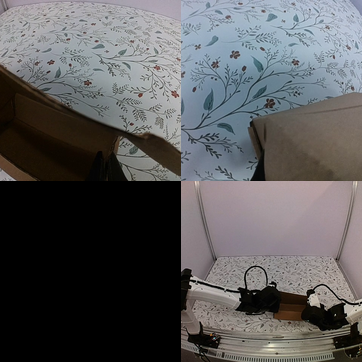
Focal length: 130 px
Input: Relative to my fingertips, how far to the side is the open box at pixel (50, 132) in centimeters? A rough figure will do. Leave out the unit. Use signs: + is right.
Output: -8
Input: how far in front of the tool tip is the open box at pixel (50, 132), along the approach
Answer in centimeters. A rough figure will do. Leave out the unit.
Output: 7
